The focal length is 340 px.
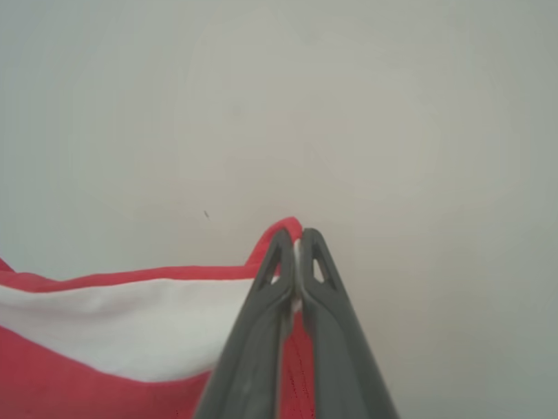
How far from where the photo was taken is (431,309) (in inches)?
12.86

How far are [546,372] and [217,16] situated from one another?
0.521 meters

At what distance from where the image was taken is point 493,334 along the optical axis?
305 mm

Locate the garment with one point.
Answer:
[41, 343]

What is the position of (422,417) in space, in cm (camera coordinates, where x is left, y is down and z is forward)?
(-17.5, 25.5, 37.9)

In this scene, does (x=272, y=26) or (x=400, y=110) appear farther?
(x=272, y=26)

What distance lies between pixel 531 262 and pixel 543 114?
0.123 metres

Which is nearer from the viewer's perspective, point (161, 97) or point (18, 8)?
point (161, 97)

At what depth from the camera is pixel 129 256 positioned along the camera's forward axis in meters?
0.508

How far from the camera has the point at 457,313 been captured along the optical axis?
0.315m

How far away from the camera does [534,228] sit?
26.0 cm

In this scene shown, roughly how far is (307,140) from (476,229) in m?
0.174

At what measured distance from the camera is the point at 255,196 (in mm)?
376

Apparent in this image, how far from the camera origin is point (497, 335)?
0.304 metres

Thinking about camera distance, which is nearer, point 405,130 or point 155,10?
point 405,130

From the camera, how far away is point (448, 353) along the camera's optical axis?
1.096 feet

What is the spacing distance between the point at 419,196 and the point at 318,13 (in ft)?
0.758

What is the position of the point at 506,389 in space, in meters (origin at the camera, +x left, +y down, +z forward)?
(-0.239, 0.188, 0.317)
